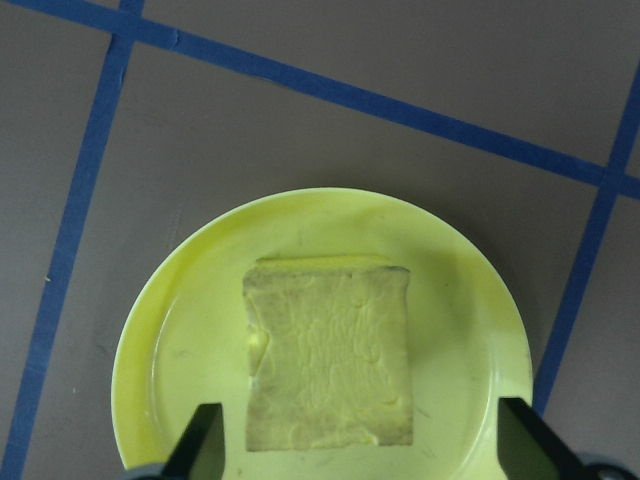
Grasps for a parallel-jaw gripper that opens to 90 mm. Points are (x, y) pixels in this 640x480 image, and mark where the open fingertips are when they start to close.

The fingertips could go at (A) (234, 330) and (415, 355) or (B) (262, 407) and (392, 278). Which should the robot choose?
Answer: A

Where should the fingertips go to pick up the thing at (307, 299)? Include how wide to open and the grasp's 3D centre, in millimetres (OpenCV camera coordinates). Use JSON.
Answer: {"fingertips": [[227, 342], [418, 337]], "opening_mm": 86, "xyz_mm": [0, 45, 209]}

